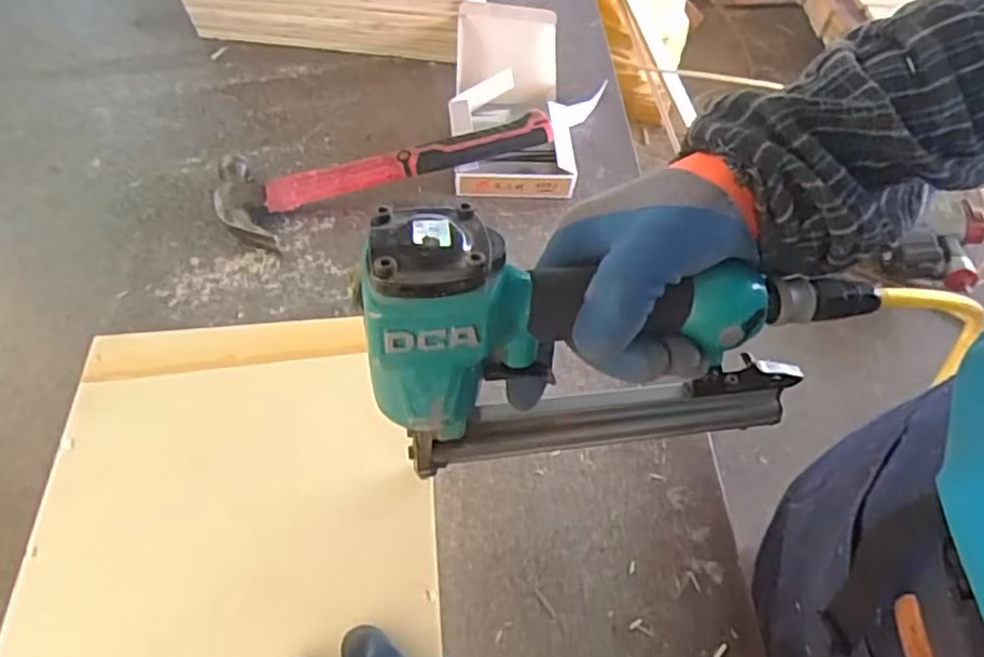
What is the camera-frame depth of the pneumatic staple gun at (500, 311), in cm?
35.5
